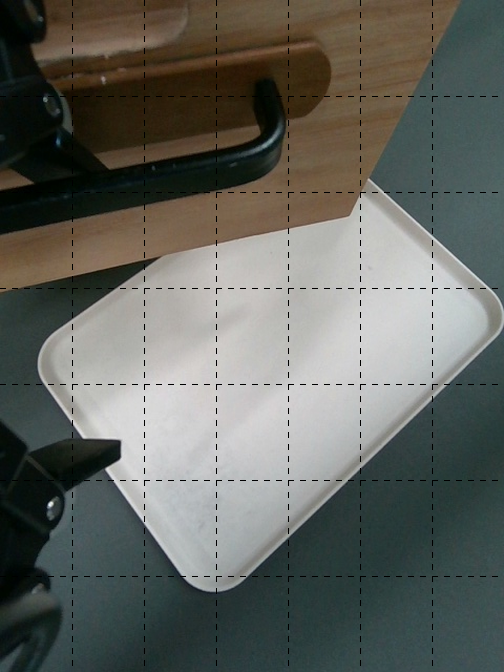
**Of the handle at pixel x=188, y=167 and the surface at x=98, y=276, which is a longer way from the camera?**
The surface at x=98, y=276.

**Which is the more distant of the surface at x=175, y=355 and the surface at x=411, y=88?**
The surface at x=175, y=355.

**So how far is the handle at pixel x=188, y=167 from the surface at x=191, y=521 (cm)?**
29.6 centimeters.

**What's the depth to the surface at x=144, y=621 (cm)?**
31.3 centimeters.

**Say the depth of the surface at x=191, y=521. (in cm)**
33.4 centimeters.

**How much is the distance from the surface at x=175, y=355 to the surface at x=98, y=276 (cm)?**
11.6 centimeters.

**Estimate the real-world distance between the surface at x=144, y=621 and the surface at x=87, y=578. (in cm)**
5.6 centimeters.

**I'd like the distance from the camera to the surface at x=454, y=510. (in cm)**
34.1 centimeters.

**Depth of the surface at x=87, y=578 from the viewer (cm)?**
32.1 centimeters.

